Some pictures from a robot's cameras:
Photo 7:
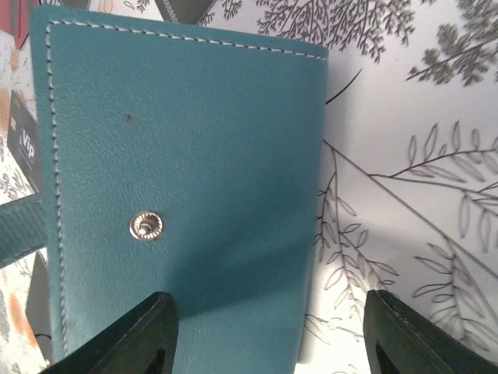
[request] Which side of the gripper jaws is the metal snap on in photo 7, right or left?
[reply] Left.
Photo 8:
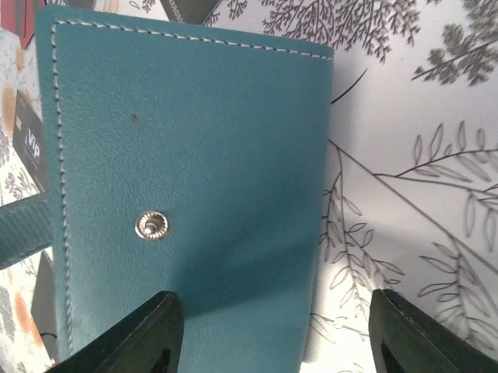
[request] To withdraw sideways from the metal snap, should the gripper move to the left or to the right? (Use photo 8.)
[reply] Right.
